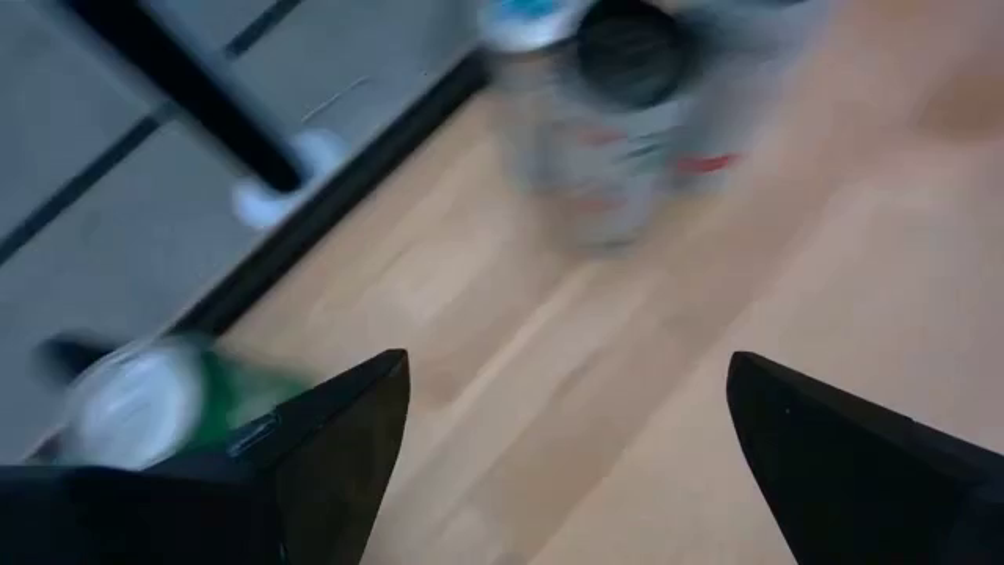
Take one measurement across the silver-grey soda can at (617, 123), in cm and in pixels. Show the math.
Actual size ≈ 5.0 cm
Endpoints: (557, 107), (675, 140)
Apparent size = √((675 − 557)² + (140 − 107)²) = 123 px
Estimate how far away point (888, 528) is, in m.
0.065
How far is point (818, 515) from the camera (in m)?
0.078
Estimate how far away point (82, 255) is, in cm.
146.5
